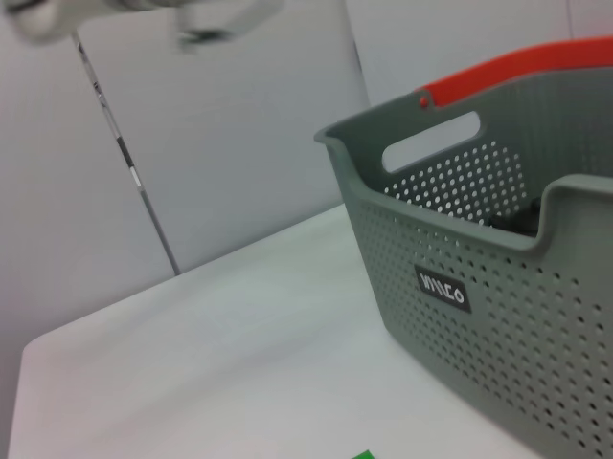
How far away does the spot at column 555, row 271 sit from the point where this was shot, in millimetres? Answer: 271 mm
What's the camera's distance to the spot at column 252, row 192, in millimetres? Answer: 898 mm
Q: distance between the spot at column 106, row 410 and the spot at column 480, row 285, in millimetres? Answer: 407 mm
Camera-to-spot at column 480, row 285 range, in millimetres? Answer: 332 mm
